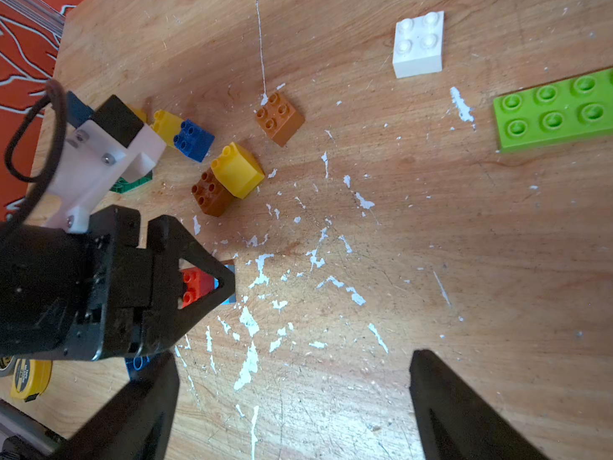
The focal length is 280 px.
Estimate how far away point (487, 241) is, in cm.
17.1
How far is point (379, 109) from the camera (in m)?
0.224
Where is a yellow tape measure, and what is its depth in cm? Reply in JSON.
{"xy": [31, 377], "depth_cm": 36.1}
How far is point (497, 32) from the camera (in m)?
0.193
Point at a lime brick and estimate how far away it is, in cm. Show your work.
Pixel: (596, 103)
Endpoints: (566, 79), (580, 138)
Apparent span = sqrt((580 - 566)^2 + (138 - 79)^2) = 61 px
True span: about 3.4 cm
Depth = focal length * true span / apparent span = 280 * 3.4 / 61 = 15.6 cm
